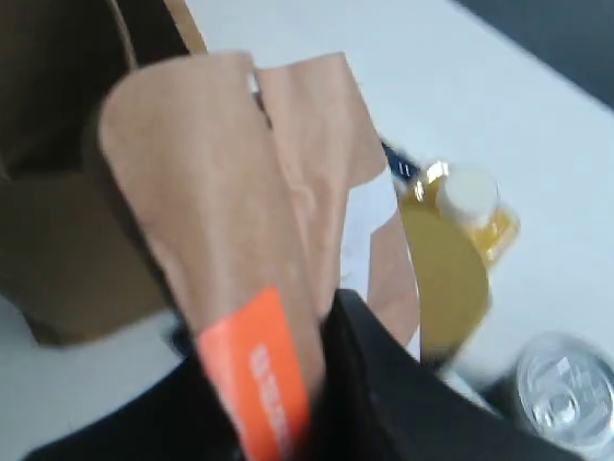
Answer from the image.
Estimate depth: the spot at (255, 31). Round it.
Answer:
Its depth is about 68 centimeters.
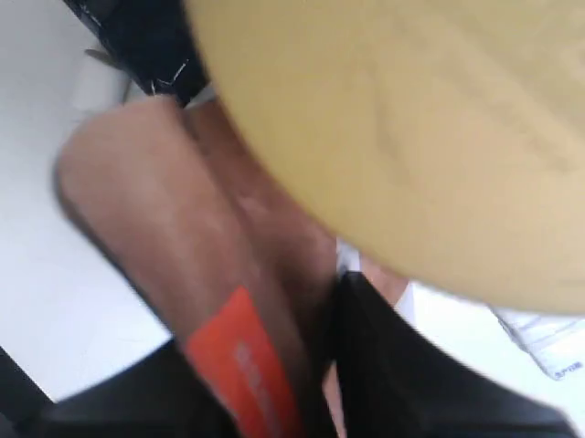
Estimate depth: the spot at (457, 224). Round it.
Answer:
Its depth is about 6 centimeters.
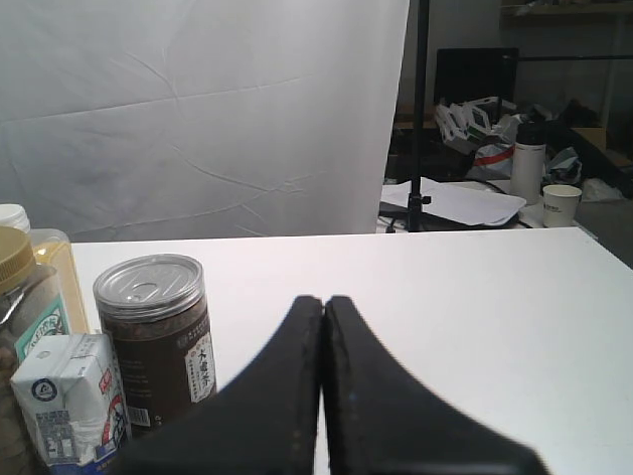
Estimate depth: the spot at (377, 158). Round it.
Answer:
Its depth is about 103 centimeters.
